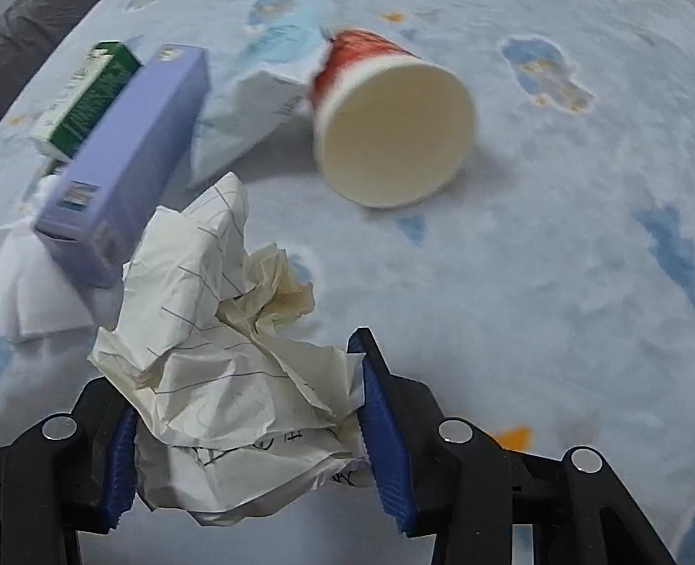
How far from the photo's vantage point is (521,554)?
5.38 inches

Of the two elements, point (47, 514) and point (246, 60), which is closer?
point (47, 514)

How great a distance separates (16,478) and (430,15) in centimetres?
36.4

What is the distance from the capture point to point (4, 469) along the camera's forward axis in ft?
0.183

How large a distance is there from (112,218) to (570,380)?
210 mm

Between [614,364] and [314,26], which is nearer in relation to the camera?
[614,364]

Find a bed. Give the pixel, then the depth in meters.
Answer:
(588,191), 0.204 meters

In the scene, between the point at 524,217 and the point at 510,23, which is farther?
the point at 510,23

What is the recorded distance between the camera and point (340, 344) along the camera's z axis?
18.1 cm

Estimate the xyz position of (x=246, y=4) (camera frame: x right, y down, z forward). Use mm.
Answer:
(-83, -254, 357)

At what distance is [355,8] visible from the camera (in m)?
0.323

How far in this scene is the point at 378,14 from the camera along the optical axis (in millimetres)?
314

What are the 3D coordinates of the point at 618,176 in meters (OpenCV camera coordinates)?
(0.146, -0.050, 0.207)

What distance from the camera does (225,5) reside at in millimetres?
363

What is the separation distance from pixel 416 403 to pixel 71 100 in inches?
9.91

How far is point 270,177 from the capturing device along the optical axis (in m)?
0.233

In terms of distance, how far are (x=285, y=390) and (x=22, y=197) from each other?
27.5cm

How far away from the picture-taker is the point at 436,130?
0.191 meters
